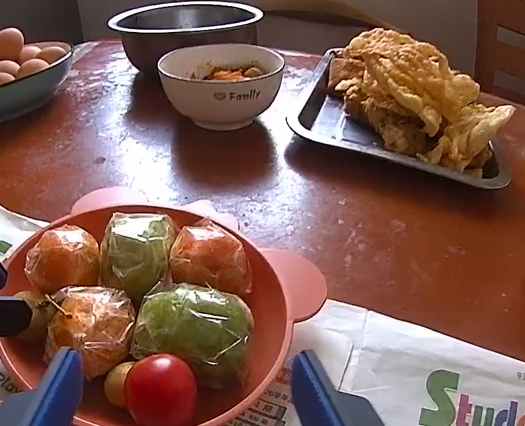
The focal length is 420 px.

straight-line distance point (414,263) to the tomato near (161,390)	18.3 centimeters
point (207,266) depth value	19.0 centimeters
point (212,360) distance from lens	15.6 centimeters
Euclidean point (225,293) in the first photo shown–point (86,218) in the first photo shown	11.0 centimeters
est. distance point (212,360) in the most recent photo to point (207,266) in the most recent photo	4.8 centimeters
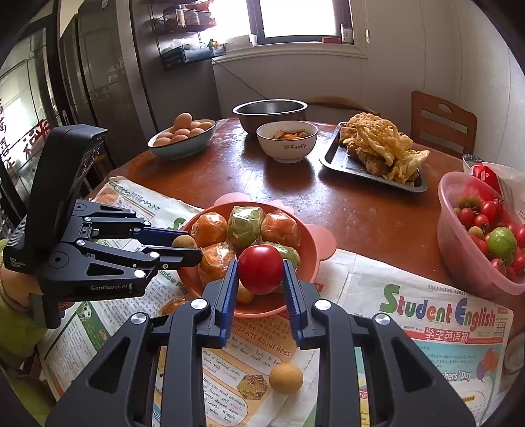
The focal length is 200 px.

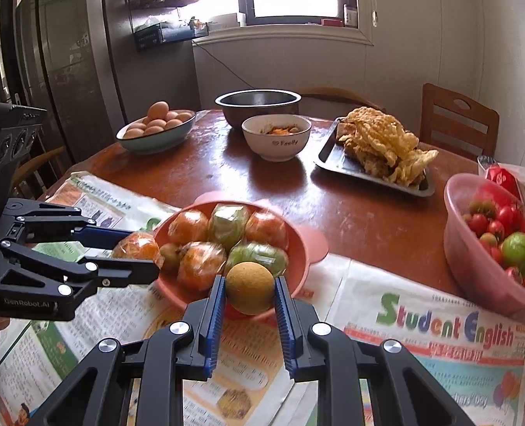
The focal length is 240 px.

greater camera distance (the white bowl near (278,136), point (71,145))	point (71,145)
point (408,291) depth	18.3 centimeters
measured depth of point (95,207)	31.3 centimeters
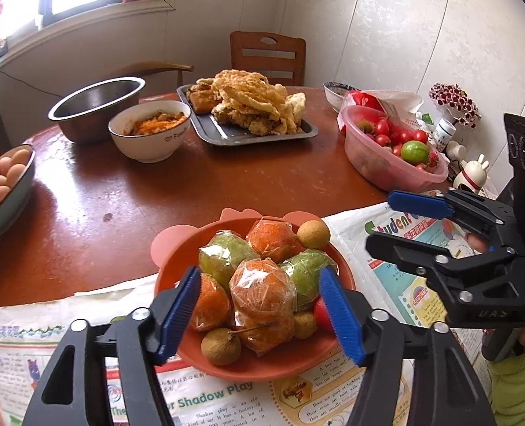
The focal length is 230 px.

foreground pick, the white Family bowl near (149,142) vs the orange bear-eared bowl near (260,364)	the orange bear-eared bowl
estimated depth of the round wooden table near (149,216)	21.8 centimeters
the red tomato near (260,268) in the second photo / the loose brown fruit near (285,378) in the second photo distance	8.9 centimeters
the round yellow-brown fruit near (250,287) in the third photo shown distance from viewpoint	10.8 centimeters
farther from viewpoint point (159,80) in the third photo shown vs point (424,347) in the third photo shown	point (159,80) in the third photo shown
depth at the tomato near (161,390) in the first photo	13.6 centimeters
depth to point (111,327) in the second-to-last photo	16.9 centimeters
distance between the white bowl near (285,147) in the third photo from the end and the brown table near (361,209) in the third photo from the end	15.7 centimeters
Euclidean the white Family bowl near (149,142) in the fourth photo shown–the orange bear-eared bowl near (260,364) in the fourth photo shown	24.6 centimeters
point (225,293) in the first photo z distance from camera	17.5 centimeters
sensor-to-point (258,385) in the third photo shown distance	14.0 centimeters
